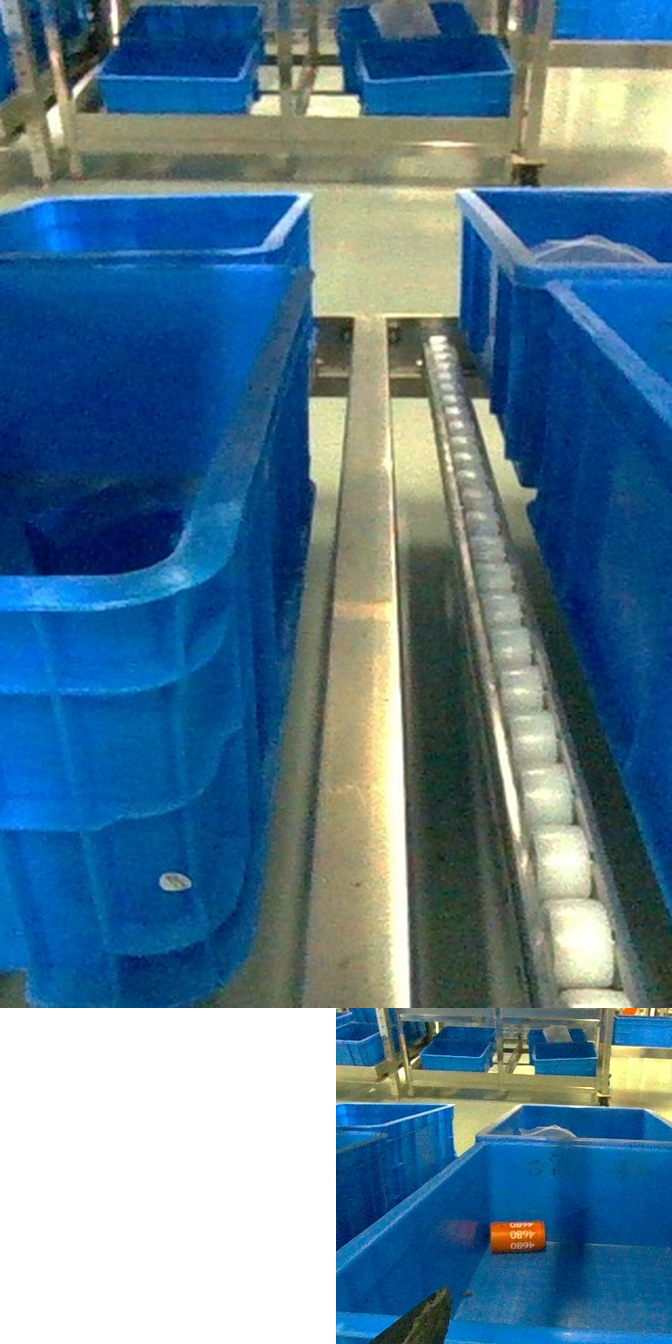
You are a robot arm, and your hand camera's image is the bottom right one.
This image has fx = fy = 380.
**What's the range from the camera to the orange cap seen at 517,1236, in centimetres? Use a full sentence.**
Measured from the camera, the orange cap seen at 517,1236 is 55.1cm away.

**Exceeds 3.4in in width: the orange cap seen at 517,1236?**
nope

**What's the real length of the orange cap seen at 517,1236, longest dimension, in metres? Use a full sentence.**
The overall length of the orange cap seen at 517,1236 works out to 0.079m.

